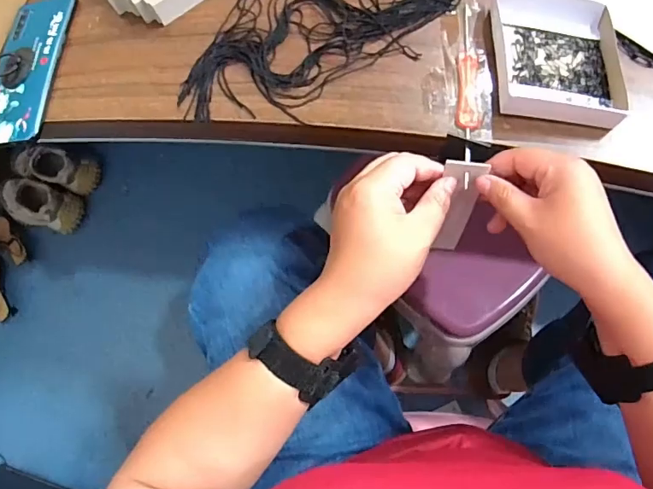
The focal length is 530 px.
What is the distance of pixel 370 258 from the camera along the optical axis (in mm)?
336

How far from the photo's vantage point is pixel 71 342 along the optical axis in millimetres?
1140

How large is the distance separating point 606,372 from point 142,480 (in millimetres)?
335

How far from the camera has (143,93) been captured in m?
0.40

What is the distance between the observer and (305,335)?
0.34 metres

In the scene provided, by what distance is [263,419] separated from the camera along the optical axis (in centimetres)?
33.4

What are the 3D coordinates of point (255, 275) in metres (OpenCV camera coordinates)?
(-0.067, 0.028, 0.491)

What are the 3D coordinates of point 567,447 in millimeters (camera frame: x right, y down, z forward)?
(247, 199, 465)

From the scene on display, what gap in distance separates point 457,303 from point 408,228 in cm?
30.2

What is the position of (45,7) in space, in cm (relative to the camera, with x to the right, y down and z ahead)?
(-26.5, -23.7, 42.3)

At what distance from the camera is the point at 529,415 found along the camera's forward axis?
52.2 centimetres

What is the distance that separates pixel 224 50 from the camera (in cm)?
39.7

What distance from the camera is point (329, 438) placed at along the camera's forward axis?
47.4cm

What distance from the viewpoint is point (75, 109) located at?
40.2cm
